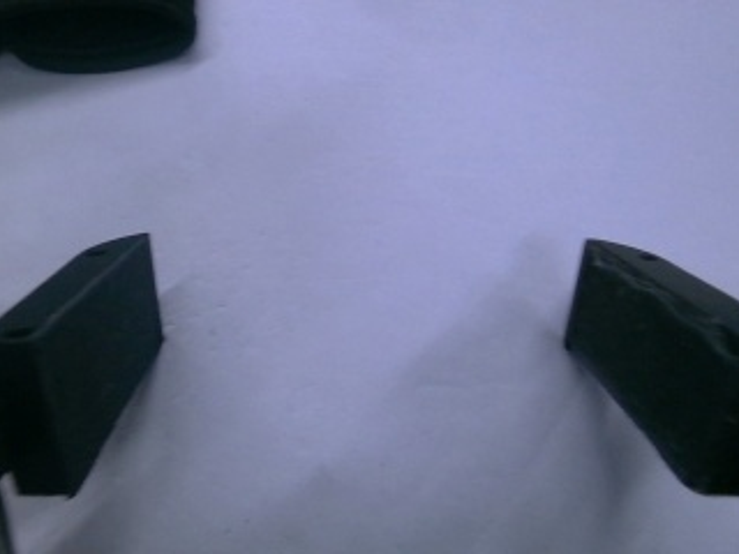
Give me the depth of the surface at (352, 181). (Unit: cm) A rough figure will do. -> around 12 centimetres
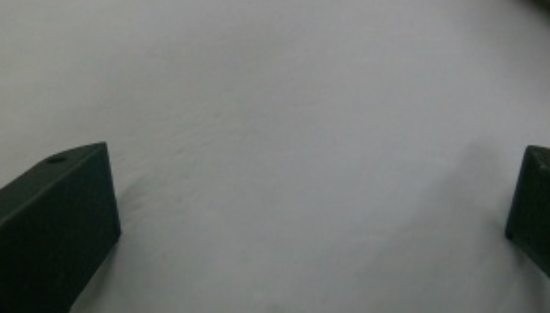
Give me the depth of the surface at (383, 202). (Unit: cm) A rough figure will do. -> around 10 centimetres
